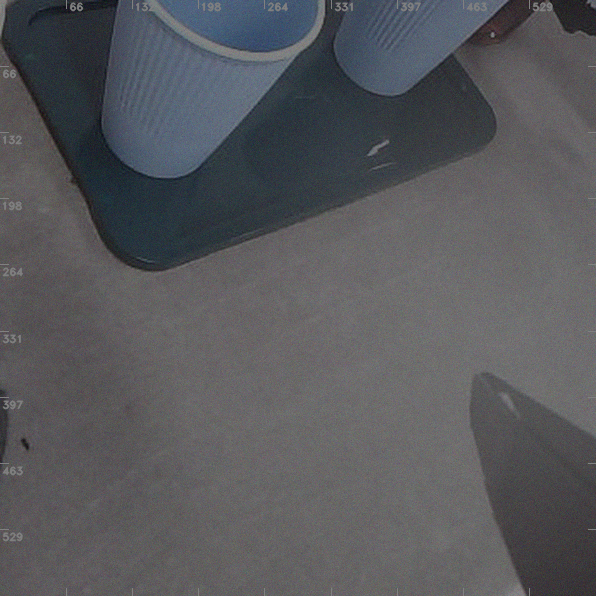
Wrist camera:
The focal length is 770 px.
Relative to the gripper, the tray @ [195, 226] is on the left.
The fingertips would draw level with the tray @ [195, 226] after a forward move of 0.243 m.
